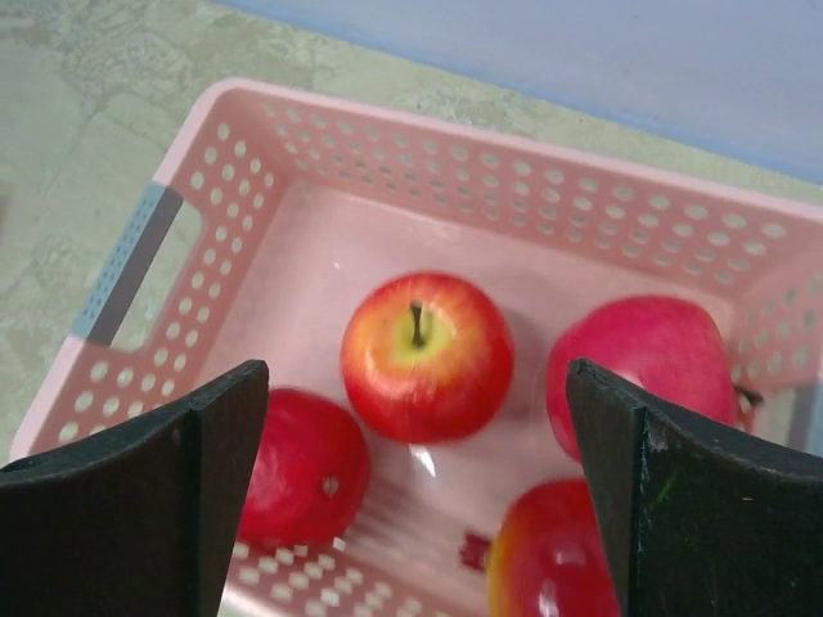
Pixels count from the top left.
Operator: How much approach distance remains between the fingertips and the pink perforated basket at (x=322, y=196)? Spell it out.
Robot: Seventeen centimetres.
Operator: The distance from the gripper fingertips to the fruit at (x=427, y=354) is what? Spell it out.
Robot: Six centimetres.
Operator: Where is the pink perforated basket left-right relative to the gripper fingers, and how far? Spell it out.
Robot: Left: six centimetres.
